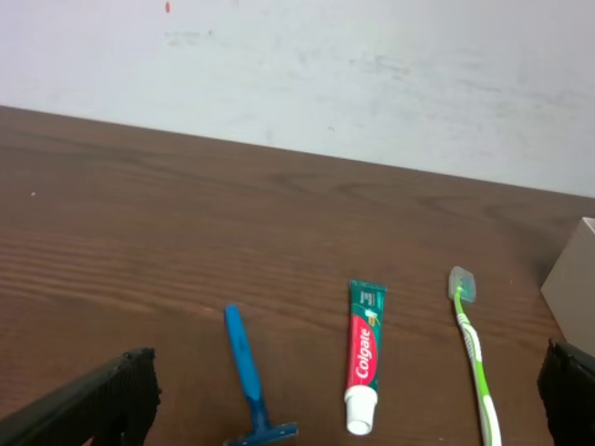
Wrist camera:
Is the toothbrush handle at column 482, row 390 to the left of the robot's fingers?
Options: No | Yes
No
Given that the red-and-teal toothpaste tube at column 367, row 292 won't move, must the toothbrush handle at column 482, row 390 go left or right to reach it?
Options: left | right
left
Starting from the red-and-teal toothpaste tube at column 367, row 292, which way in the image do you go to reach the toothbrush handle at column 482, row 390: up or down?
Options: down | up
down
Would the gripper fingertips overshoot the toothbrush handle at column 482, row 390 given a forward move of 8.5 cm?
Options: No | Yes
No
